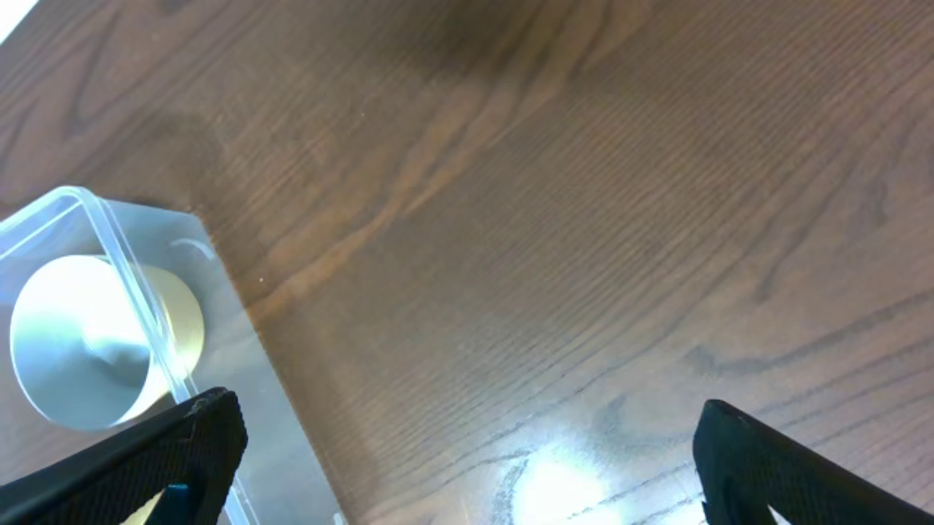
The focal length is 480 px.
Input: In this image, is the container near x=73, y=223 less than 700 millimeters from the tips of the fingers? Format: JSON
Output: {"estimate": true}
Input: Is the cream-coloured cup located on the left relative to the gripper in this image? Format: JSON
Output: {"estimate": true}
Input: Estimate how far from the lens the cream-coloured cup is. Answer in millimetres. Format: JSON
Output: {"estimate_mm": 355}
